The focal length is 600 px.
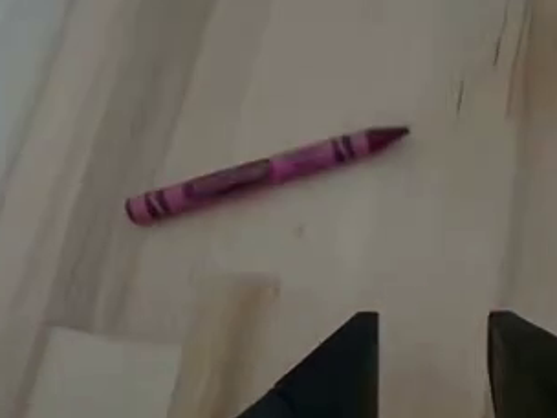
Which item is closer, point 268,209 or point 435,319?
point 435,319

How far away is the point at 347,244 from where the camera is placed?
0.19m

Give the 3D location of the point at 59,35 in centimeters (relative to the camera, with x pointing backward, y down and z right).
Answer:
(-23.0, -6.1, -7.5)

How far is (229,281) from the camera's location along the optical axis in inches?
7.54

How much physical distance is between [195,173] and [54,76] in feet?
0.21

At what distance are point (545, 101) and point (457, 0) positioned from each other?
49 mm

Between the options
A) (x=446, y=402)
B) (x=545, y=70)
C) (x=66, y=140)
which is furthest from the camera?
(x=66, y=140)

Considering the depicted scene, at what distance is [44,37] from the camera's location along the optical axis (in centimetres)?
23.1

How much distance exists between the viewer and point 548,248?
0.18m

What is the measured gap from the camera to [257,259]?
192mm

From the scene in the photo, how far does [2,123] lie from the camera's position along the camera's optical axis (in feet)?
0.73

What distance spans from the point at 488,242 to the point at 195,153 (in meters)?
0.10

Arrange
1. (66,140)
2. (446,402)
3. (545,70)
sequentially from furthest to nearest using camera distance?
(66,140) > (545,70) > (446,402)

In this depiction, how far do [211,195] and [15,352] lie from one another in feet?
0.25

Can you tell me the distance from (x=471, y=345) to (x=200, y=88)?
0.12 meters

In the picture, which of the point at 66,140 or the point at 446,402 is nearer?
the point at 446,402

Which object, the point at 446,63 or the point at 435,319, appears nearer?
the point at 435,319

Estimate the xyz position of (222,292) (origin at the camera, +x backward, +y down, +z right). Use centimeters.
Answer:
(-19.1, 2.6, -1.7)

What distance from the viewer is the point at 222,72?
21.4cm

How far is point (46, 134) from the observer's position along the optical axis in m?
0.22

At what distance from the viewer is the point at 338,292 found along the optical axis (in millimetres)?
184

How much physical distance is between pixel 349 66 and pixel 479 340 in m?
0.10

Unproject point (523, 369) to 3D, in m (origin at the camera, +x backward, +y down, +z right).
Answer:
(-0.083, 0.024, 0.036)
